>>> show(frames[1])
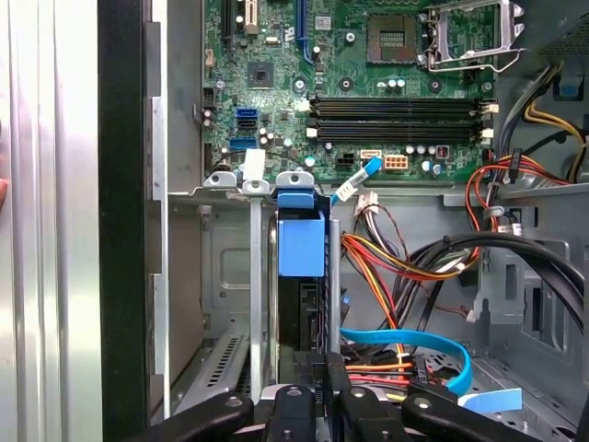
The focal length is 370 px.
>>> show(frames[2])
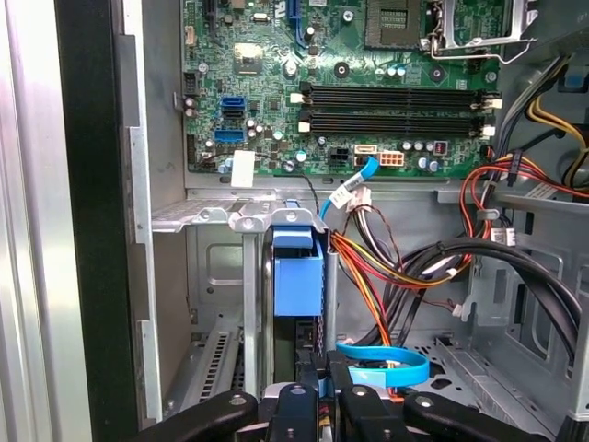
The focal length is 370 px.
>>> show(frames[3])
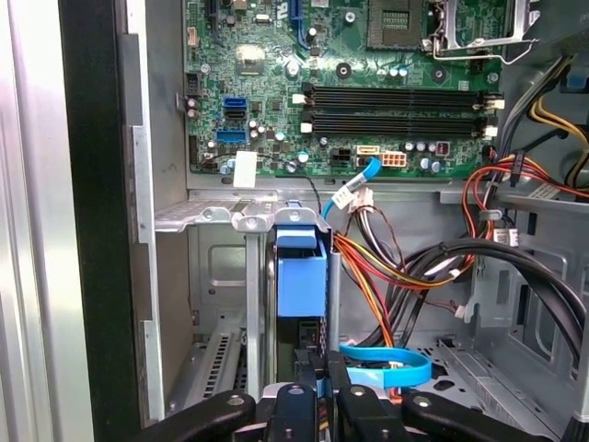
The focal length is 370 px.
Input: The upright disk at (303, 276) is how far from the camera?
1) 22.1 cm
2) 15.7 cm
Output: 2
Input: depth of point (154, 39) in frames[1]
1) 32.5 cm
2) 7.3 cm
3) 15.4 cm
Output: 3
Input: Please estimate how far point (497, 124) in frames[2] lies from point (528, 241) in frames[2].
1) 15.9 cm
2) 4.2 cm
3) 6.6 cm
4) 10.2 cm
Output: 4
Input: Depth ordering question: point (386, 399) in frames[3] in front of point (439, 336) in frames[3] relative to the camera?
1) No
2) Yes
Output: 2
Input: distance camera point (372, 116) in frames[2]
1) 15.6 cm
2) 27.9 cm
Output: 2
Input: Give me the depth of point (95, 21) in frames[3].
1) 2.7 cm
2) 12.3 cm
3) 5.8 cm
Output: 2
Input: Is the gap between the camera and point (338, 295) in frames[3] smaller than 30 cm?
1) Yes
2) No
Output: 1
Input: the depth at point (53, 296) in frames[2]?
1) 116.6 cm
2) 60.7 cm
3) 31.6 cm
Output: 3
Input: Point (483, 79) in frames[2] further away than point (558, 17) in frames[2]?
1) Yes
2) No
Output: 1
